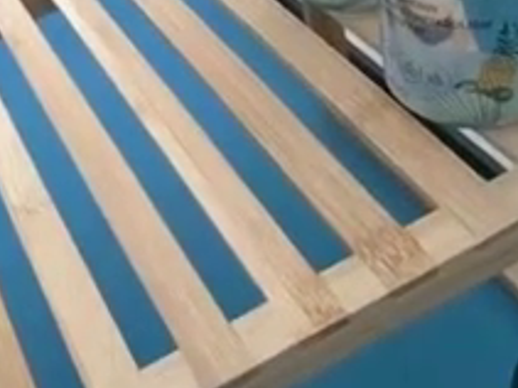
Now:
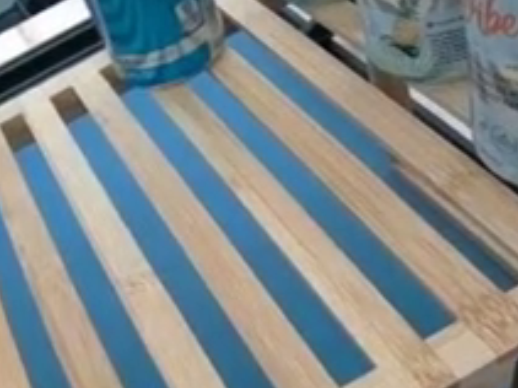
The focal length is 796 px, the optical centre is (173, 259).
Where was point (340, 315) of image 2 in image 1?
[235, 246]
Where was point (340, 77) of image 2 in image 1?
[260, 5]
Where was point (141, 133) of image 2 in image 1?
[52, 58]
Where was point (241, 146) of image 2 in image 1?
[151, 72]
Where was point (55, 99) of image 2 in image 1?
out of view
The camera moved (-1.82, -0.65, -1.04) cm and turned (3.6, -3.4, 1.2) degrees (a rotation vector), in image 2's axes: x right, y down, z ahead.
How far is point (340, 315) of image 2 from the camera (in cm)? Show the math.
Same point in image 1: (235, 246)
Lens distortion: small
Corrected for the turn = (235, 246) rotated by (-3.6, 3.4, -1.2) degrees = (283, 294)
Disparity in x = 283 - 340 = -57 px
Pixels from centre = 283 - 173 = 110 px
Depth = (focal length · move right - pixels from centre · move ahead) / disparity = (796 · (-1.82) - 110 · (-1.04)) / (-57) = (-1448.72 - (-114.4)) / (-57) = -1334.32 / (-57) = 23.4 cm
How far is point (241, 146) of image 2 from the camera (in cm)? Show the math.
Same point in image 1: (151, 72)
Lens distortion: small
Corrected for the turn = (151, 72) rotated by (-3.6, 3.4, -1.2) degrees = (195, 124)
Disparity in x = 195 - 241 = -46 px
Pixels from centre = 195 - 173 = 22 px
Depth = (focal length · move right - pixels from centre · move ahead) / disparity = (796 · (-1.82) - 22 · (-1.04)) / (-46) = (-1448.72 - (-22.88)) / (-46) = -1425.84 / (-46) = 31.0 cm
